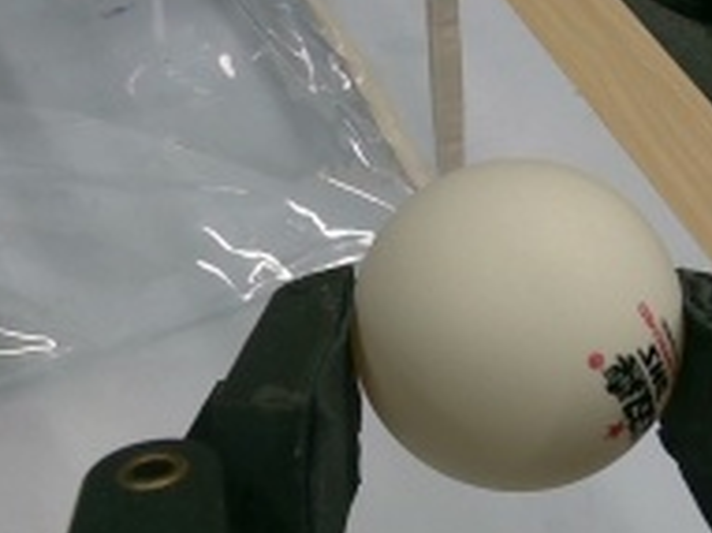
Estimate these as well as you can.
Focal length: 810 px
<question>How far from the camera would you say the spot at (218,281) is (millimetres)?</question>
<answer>316 millimeters</answer>
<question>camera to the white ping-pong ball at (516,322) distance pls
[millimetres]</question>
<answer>75 millimeters</answer>
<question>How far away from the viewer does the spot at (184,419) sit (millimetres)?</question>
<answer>284 millimeters</answer>
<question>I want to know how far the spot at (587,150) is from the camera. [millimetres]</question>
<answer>384 millimeters</answer>
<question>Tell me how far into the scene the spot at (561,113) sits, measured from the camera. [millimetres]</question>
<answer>397 millimeters</answer>
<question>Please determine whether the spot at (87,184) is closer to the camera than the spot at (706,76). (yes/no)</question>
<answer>yes</answer>
